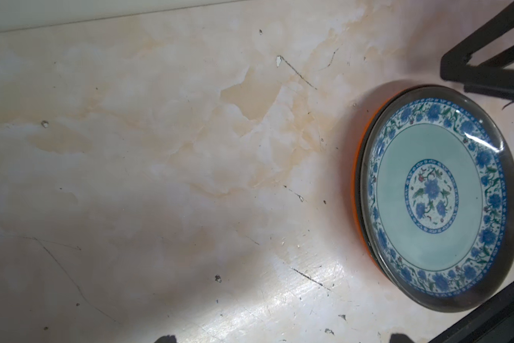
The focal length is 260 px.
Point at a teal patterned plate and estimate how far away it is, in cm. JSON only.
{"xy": [438, 190], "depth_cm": 21.0}
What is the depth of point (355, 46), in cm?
19.8
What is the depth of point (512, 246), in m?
0.209
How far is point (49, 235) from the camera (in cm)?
13.9
